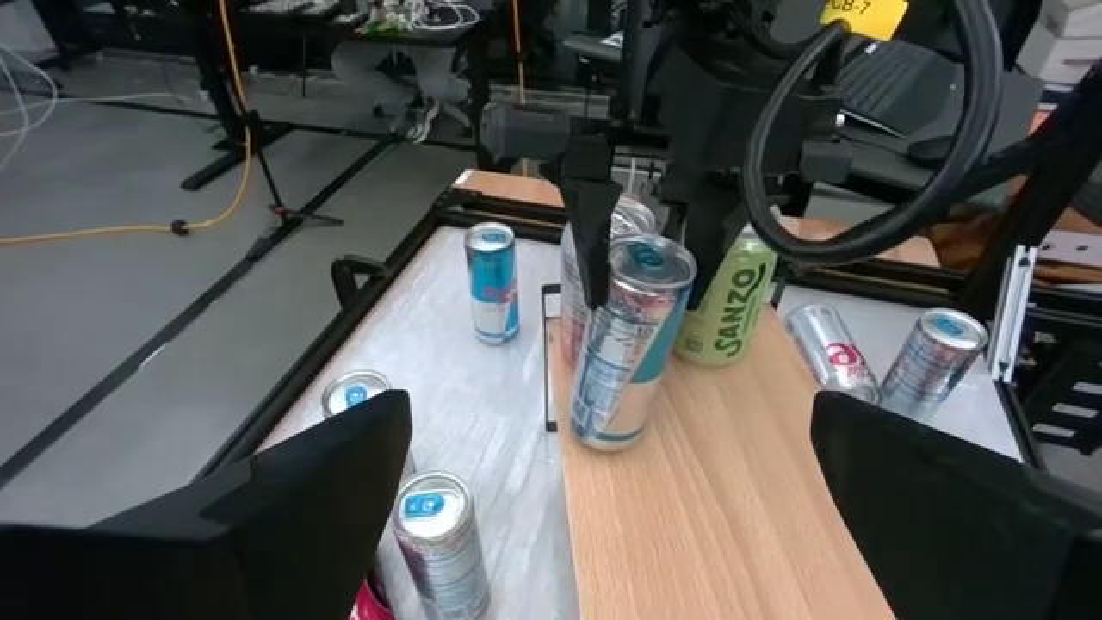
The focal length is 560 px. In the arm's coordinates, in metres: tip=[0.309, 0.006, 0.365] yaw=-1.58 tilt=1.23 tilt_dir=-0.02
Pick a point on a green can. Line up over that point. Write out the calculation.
Green can: at (732, 302)
Where the gripper would land: below the picture
Error right in the picture ≈ 0.113 m
Error up in the picture ≈ 0.224 m
Picture right, in the arm's axes = (cos(yaw), sin(yaw)) = (cos(-1.58), sin(-1.58)) = (-0.009, -1.000)
Picture up, in the arm's axes = (-sin(yaw), cos(yaw)) = (1.000, -0.009)
Move = error right * picture right + error up * picture up = 0.113 * (-0.009, -1.000) + 0.224 * (1.000, -0.009) = (0.223, -0.115) m
New position = tip + move = (0.309, 0.006) + (0.223, -0.115) = (0.532, -0.109) m
Length of the move = sqrt(0.223^2 + (-0.115)^2) = 0.251 m
Lined up already (within 0.02 m)? 0.251 >= 0.02, so no
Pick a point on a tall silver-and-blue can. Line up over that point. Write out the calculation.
Tall silver-and-blue can: at (624, 345)
Where the gripper would land: below the picture
Error right in the picture ≈ 0.030 m
Error up in the picture ≈ 0.153 m
Picture right, in the arm's axes = (cos(yaw), sin(yaw)) = (cos(-1.58), sin(-1.58)) = (-0.009, -1.000)
Picture up, in the arm's axes = (-sin(yaw), cos(yaw)) = (1.000, -0.009)
Move = error right * picture right + error up * picture up = 0.030 * (-0.009, -1.000) + 0.153 * (1.000, -0.009) = (0.153, -0.031) m
New position = tip + move = (0.309, 0.006) + (0.153, -0.031) = (0.462, -0.025) m
Length of the move = sqrt(0.153^2 + (-0.031)^2) = 0.156 m
Lined up already (within 0.02 m)? 0.156 >= 0.02, so no
